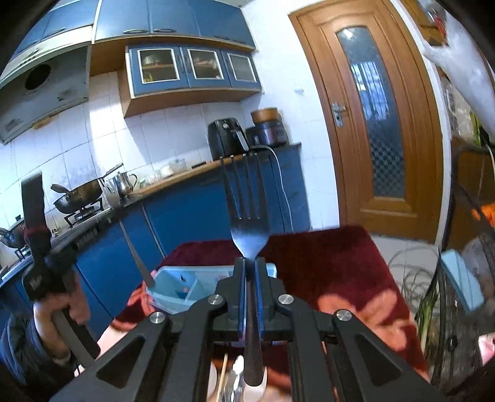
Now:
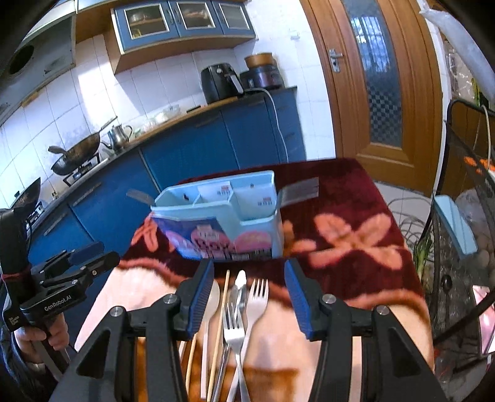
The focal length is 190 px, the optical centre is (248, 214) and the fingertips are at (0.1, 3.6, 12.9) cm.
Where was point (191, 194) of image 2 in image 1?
[188, 278]
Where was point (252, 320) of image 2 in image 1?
out of view
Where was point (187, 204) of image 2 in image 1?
[184, 291]
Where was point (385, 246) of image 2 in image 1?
[390, 324]
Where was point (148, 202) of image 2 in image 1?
[144, 274]
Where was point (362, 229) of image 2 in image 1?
[367, 310]
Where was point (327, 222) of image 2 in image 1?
[331, 304]
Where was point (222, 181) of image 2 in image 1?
[222, 268]
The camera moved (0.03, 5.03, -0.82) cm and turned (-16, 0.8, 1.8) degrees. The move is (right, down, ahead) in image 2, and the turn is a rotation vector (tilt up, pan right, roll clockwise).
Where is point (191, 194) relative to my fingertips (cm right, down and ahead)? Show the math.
In image 1: (188, 278)
Lens distortion: too large to triangulate
Estimated depth ≈ 30.9 cm
Right of the camera ≈ -9.6 cm
Down from the camera ≈ -3.4 cm
From the fingertips = (right, down, depth) - fingertips = (-9.6, -3.4, 30.9) - (0.1, 3.6, 12.9) = (-9.7, -7.0, 18.0) cm
Is that point where the fingertips would close? no
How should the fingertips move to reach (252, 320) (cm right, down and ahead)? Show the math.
In image 1: out of view, so can't triangulate
Estimated depth ≈ 20.7 cm
Right of the camera ≈ 0.5 cm
Down from the camera ≈ 12.9 cm
From the fingertips = (right, down, depth) - fingertips = (0.5, 12.9, 20.7) - (0.1, 3.6, 12.9) = (0.4, 9.3, 7.8) cm
Is that point where the fingertips would close? no
